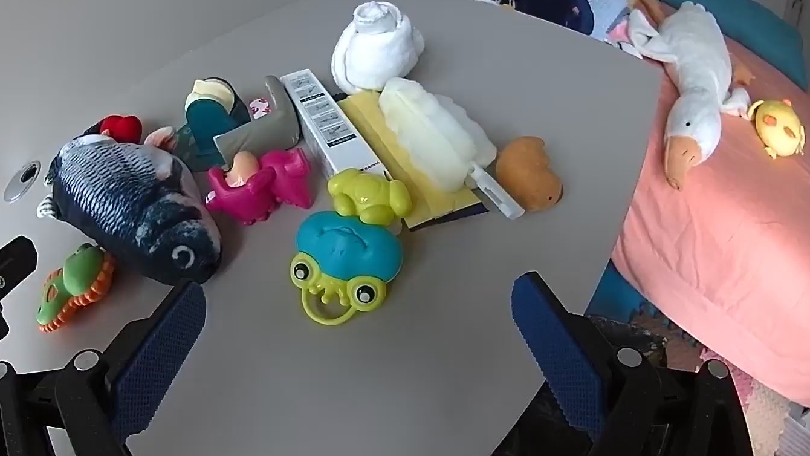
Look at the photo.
Prompt: Say how far the grey table at column 358, row 404 is from the rolled white cloth at column 376, row 53. Use mm. Reply in plain English.
Response: I'd say 223 millimetres.

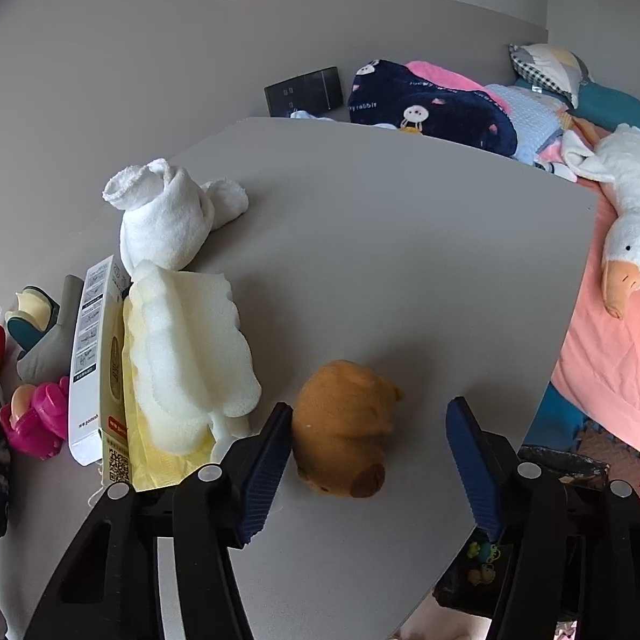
Prompt: Say how far the white goose toy at column 631, row 217 is from the grey worktop at column 397, row 243. Use mm. Reply in plain English.
Response: I'd say 647 millimetres.

